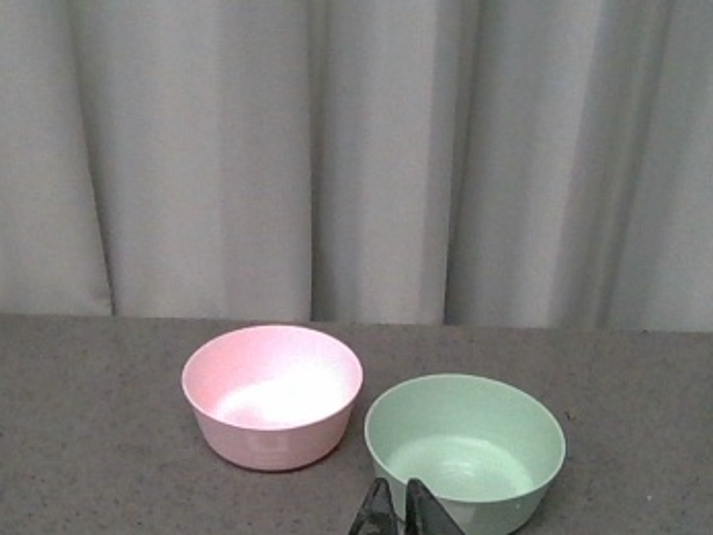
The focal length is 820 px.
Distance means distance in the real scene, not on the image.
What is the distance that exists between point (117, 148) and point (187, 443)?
0.244 m

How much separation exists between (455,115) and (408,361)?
0.633ft

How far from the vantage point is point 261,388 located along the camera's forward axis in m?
0.591

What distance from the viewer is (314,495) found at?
1.650ft

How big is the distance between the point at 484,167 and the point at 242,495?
331 mm

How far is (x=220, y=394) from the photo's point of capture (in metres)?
0.571

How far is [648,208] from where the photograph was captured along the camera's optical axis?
699mm

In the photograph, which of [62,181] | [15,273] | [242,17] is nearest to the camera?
[242,17]

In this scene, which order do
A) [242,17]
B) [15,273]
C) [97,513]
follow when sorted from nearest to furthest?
[97,513]
[242,17]
[15,273]

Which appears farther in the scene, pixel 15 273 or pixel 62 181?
pixel 15 273

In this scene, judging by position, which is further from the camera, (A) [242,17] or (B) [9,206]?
(B) [9,206]

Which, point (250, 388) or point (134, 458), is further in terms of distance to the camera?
point (250, 388)

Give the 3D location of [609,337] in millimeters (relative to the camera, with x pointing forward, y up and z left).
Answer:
(688, -59, -210)

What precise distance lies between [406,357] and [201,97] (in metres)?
0.254

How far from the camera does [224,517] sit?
482 mm

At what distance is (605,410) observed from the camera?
1.949 feet

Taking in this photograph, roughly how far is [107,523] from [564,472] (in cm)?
29.0

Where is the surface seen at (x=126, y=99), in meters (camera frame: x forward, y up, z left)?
(0.616, 0.127, 0.175)

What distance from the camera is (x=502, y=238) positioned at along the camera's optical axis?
0.697 meters

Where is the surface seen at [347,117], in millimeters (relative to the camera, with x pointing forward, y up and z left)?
(643, 115, 8)

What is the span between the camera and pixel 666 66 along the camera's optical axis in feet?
2.124

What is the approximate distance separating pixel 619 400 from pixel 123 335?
1.286ft

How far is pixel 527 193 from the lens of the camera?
672 mm
